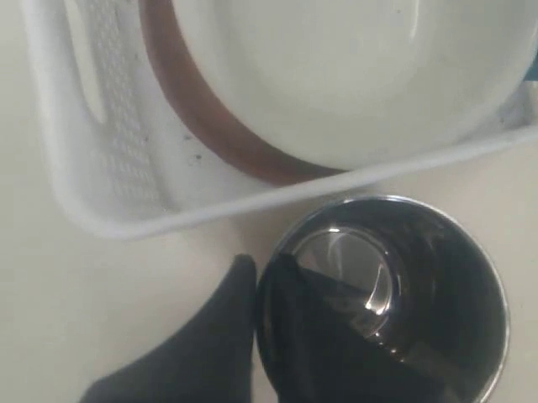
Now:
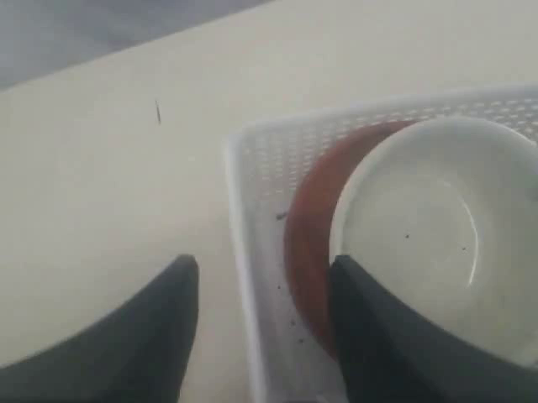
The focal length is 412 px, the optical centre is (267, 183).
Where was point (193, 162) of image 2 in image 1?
out of view
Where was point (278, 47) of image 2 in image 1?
out of view
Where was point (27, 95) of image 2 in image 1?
out of view
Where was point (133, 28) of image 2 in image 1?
out of view
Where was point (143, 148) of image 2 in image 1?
out of view
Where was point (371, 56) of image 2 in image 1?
out of view
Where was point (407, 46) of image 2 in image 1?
out of view
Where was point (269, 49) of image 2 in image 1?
out of view
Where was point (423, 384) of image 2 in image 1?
on the gripper
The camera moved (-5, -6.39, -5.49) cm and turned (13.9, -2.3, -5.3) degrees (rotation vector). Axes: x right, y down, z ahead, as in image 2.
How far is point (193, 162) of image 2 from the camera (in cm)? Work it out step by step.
In image 1: out of view, so can't triangulate
Depth ≈ 30.3 cm
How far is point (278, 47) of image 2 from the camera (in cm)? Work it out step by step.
In image 1: out of view, so can't triangulate
Depth ≈ 35.1 cm
